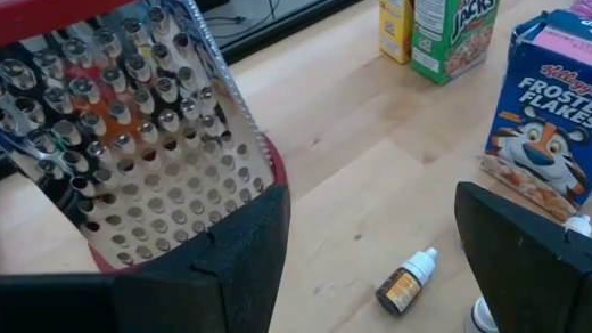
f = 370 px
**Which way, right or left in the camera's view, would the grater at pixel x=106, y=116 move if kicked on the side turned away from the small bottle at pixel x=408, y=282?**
Right.

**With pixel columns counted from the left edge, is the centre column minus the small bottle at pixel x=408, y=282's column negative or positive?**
Negative.

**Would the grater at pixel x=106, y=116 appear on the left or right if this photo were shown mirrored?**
Right.

